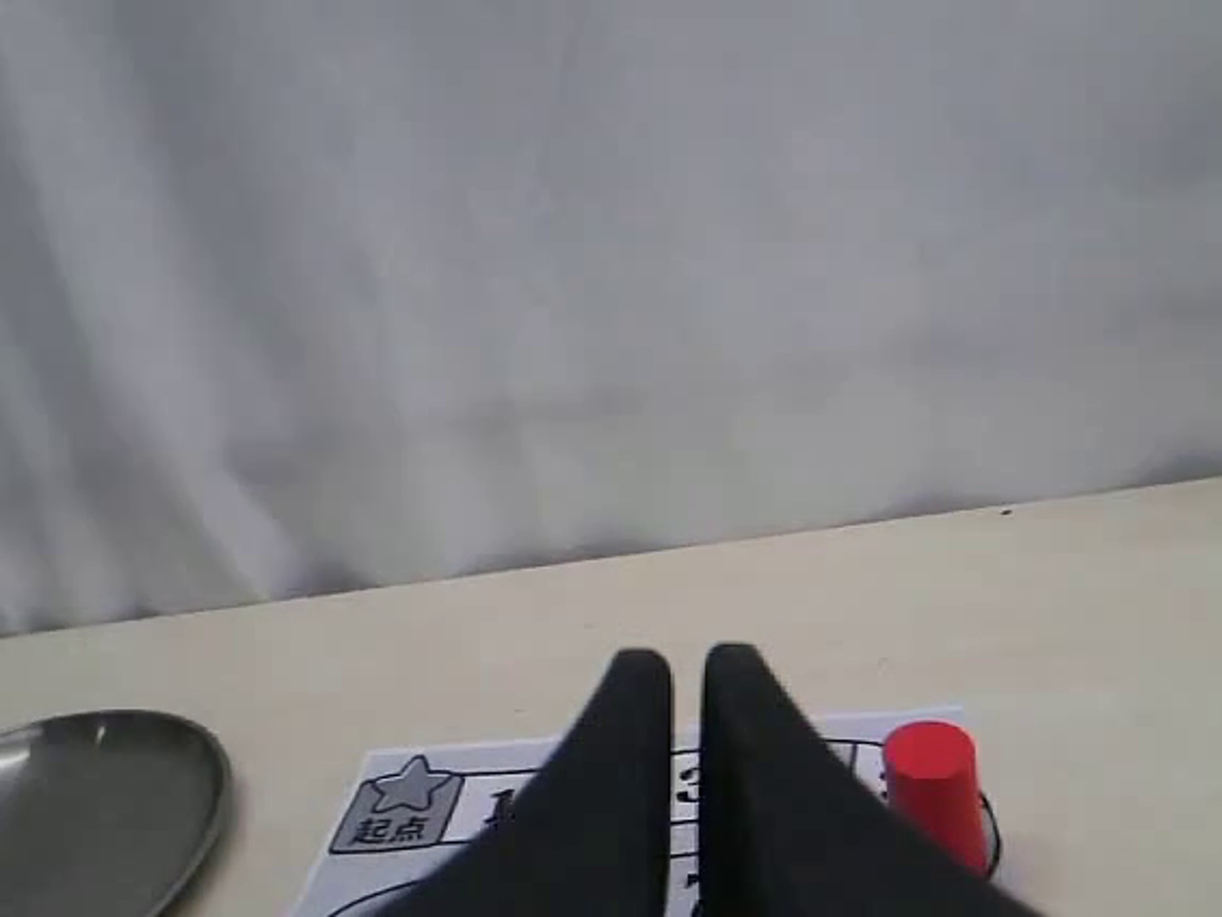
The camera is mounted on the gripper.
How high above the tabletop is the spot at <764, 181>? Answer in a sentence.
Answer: Measured up from the tabletop, the spot at <764, 181> is at 22.6 centimeters.
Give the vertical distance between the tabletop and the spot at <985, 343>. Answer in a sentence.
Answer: Measured up from the tabletop, the spot at <985, 343> is at 10.7 centimeters.
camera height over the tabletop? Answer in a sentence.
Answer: The camera is 30.5 centimeters above the tabletop.
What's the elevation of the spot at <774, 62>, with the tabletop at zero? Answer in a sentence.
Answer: Measured up from the tabletop, the spot at <774, 62> is at 28.7 centimeters.
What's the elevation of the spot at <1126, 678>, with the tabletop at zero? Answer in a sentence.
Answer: The spot at <1126, 678> is 0.0 centimeters above the tabletop.
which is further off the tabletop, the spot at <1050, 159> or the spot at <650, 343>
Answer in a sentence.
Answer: The one that's higher is the spot at <1050, 159>.
